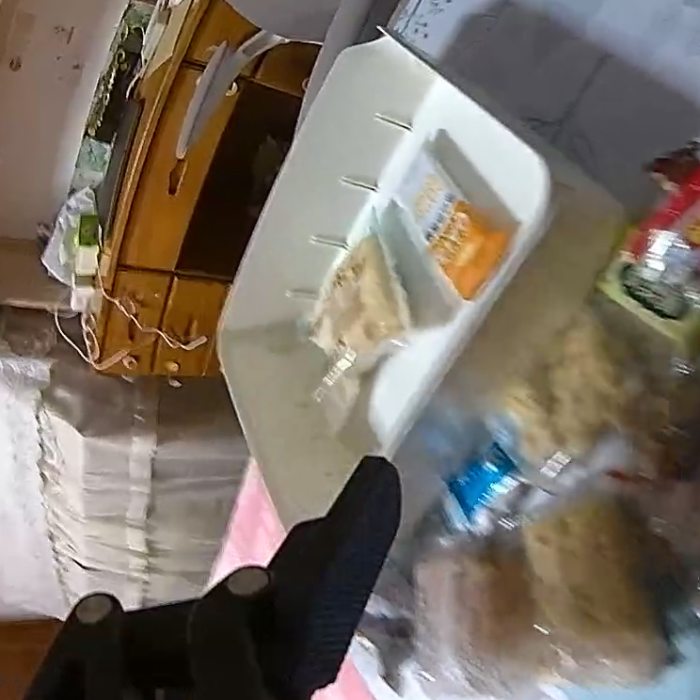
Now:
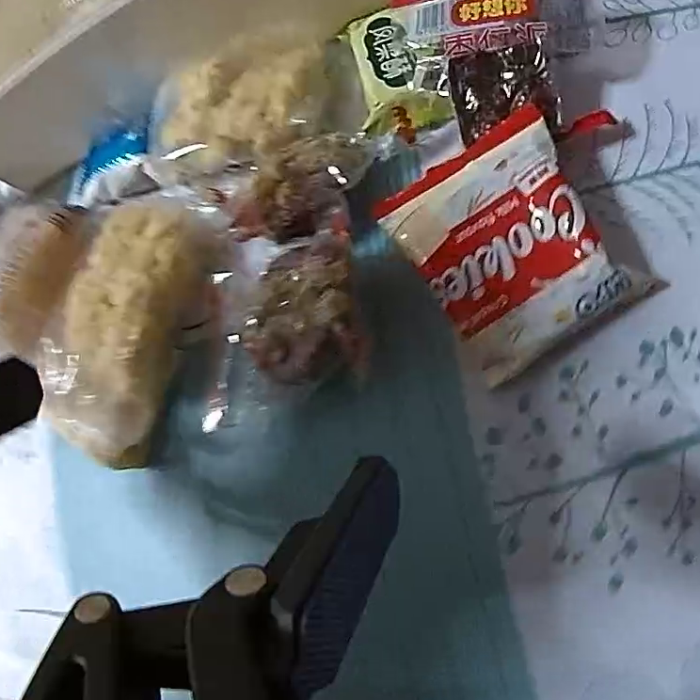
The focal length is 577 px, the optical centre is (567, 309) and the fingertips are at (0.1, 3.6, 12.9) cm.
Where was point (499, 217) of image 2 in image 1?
out of view
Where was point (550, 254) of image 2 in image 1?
out of view
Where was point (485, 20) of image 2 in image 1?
out of view
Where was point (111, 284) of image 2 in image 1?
[572, 580]
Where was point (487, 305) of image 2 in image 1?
out of view
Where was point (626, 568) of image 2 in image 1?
out of view
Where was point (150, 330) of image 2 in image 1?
[633, 593]
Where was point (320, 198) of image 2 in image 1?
[697, 435]
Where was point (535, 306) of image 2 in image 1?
out of view
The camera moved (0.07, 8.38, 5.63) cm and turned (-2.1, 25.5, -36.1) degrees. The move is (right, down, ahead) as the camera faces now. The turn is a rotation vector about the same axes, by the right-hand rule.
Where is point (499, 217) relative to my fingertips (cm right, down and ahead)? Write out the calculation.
In image 1: out of view, so can't triangulate
Depth ≈ 19.8 cm
Right of the camera = (x − centre x) × depth ÷ focal length = (499 − 567) × 19.8 ÷ 577 = -2.3 cm
Down from the camera = (y − centre y) × depth ÷ focal length = (217 − 309) × 19.8 ÷ 577 = -3.2 cm
Offset = (right, down, depth) − fingertips = (-2.3, -3.2, 19.8) − (0.1, 3.6, 12.9) = (-2.4, -6.8, 6.9) cm
Would the fingertips close on that exact spot? no
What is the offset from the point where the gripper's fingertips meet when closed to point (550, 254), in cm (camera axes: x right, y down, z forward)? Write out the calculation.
In image 1: out of view, so can't triangulate
Depth ≈ 19.5 cm
Right of the camera = (x − centre x) × depth ÷ focal length = (550 − 567) × 19.5 ÷ 577 = -0.6 cm
Down from the camera = (y − centre y) × depth ÷ focal length = (254 − 309) × 19.5 ÷ 577 = -1.9 cm
Offset = (right, down, depth) − fingertips = (-0.6, -1.9, 19.5) − (0.1, 3.6, 12.9) = (-0.7, -5.5, 6.6) cm
Would the fingertips close on that exact spot? no
